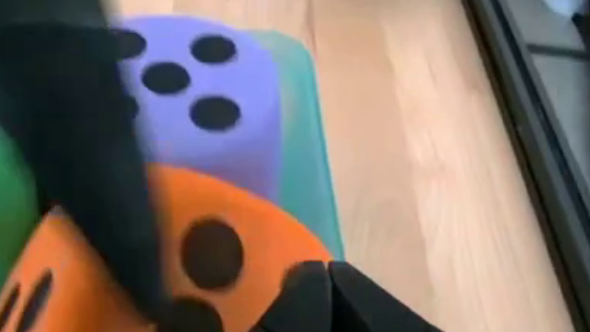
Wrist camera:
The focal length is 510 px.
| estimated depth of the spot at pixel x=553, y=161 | 10.8 in. |
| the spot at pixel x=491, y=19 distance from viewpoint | 14.2 in. |
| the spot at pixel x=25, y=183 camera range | 5.7 in. |
